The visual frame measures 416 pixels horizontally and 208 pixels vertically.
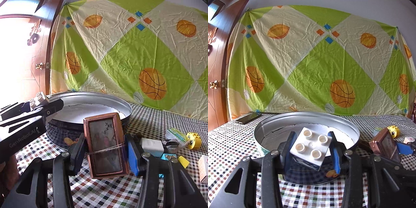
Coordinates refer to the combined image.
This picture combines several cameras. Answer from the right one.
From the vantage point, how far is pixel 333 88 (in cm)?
51.9

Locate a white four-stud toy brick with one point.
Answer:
(310, 148)

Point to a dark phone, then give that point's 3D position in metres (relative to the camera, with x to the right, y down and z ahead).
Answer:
(248,118), at (-0.328, 0.069, 0.422)

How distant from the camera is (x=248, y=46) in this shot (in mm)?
445

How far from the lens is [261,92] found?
0.512 meters

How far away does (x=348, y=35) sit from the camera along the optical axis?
0.456m

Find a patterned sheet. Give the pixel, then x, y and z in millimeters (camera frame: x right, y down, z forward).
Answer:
[314, 64], at (14, -212, 489)

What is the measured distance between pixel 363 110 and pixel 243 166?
637 millimetres

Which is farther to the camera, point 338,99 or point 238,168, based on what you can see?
point 338,99

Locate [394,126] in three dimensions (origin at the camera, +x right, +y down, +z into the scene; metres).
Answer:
(0.344, 0.088, 0.293)

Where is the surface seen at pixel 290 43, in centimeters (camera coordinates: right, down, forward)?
(-12.2, -34.1, 46.2)

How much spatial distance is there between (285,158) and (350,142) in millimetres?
238

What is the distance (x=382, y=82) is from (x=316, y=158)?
2.173 feet

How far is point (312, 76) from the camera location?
50.4cm

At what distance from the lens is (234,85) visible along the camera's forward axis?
1.597 ft

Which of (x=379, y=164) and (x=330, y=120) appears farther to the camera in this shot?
(x=330, y=120)

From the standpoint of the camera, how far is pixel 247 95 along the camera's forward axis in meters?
0.511

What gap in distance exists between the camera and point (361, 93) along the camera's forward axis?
0.528m

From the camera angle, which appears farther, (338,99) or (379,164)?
(338,99)

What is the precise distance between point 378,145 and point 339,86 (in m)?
0.447

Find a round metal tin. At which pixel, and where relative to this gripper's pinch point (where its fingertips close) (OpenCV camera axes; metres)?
[353, 127], offset (0.119, 0.026, 0.129)
